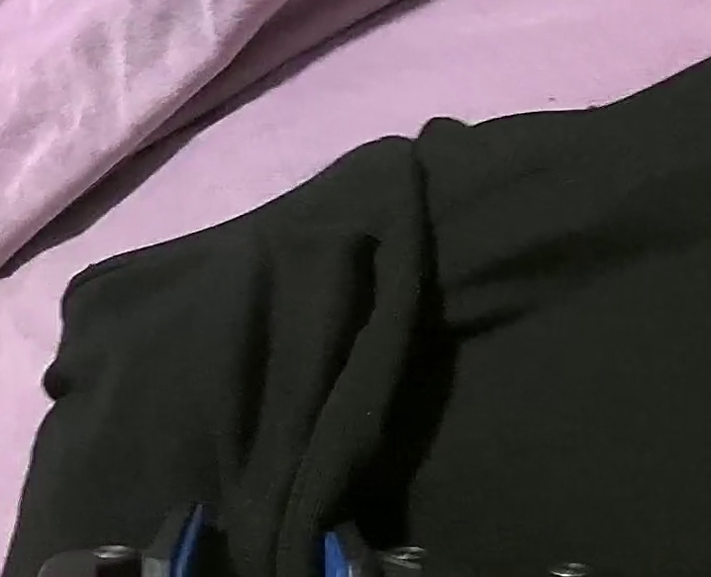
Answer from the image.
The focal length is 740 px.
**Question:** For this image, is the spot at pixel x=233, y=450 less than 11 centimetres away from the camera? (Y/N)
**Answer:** N

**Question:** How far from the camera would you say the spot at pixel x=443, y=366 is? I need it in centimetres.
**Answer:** 16.6 centimetres

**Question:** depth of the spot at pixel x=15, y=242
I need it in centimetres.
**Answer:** 49.7 centimetres

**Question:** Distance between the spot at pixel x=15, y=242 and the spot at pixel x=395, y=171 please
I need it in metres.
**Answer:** 0.391 metres

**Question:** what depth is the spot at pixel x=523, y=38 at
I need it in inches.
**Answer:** 11.3 inches

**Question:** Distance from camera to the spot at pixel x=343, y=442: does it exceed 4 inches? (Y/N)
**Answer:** Y

